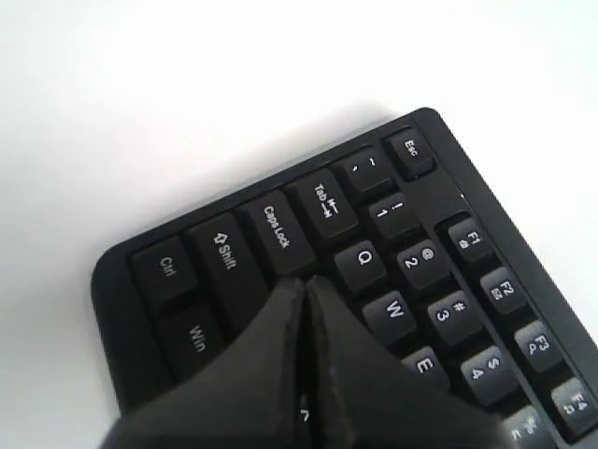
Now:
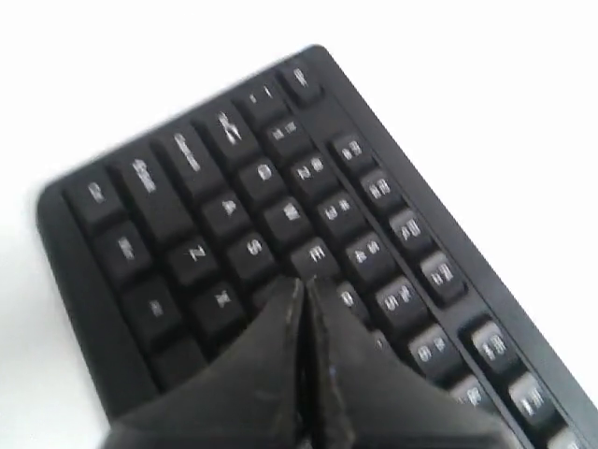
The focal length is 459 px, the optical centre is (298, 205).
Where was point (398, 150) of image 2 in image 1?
[523, 246]
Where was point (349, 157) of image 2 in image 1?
[467, 250]
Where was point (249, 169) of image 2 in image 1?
[346, 253]
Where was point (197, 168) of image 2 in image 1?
[286, 245]
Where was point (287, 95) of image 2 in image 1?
[394, 168]
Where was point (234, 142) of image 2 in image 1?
[330, 219]
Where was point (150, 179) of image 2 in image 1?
[232, 255]
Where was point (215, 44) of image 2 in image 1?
[306, 91]
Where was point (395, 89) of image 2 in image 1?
[508, 162]
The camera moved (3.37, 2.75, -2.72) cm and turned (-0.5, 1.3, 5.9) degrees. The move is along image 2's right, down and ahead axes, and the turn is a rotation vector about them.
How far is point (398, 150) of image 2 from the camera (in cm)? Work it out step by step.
Same point in image 1: (523, 246)
Lens distortion: small
With the camera's turn undone = (523, 246) rotated by (0.5, -1.3, -5.9) degrees = (513, 219)
Shift in x = 513 − 398 = 115 px
Pixels from centre = 513 − 298 = 215 px
Depth = (focal length × move right − pixels from centre × move ahead) ÷ shift = (459 × 3.37 − 215 × (-2.72)) ÷ 115 = (1546.83 − (-584.8)) ÷ 115 = 2131.63 ÷ 115 = 18.5 cm
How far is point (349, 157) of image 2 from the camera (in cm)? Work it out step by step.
Same point in image 1: (467, 250)
Lens distortion: small
With the camera's turn undone = (467, 250) rotated by (0.5, -1.3, -5.9) degrees = (459, 229)
Shift in x = 459 − 349 = 110 px
Pixels from centre = 459 − 298 = 161 px
Depth = (focal length × move right − pixels from centre × move ahead) ÷ shift = (459 × 3.37 − 161 × (-2.72)) ÷ 110 = (1546.83 − (-437.92)) ÷ 110 = 1984.75 ÷ 110 = 18.0 cm
